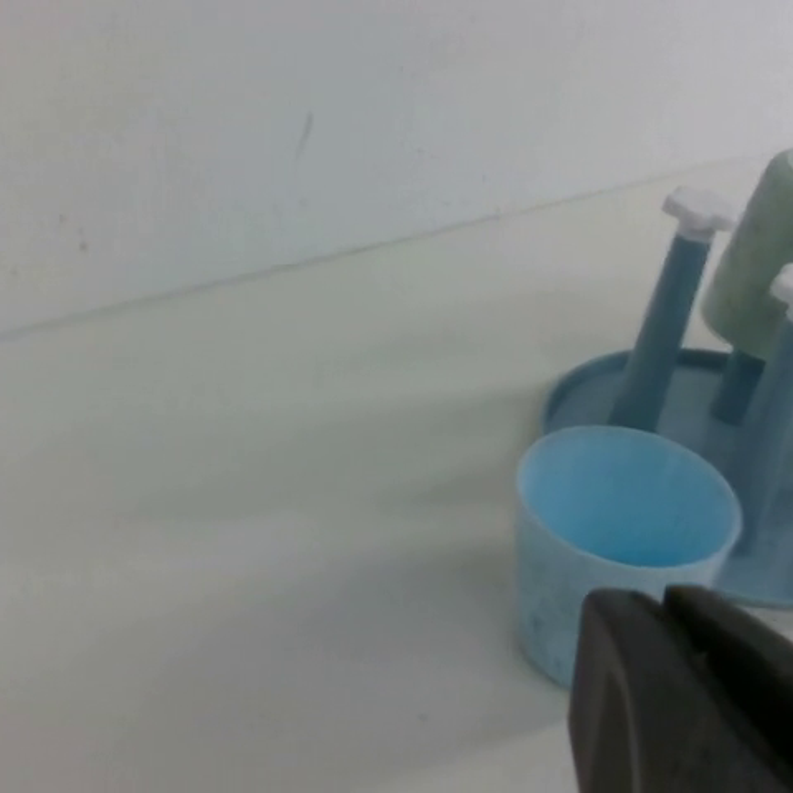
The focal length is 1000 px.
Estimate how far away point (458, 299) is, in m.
0.608
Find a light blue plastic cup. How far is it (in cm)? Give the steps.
Pixel: (625, 511)
Endpoints: (518, 588), (701, 458)
Apparent span = √((701 - 518)² + (588 - 458)²) = 224 px
Actual span ≈ 8.3 cm
Distance from the camera = focal length · actual span / apparent span = 1000 · 8.3 / 224 = 37.1 cm
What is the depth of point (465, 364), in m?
0.562
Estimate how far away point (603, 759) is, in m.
0.101
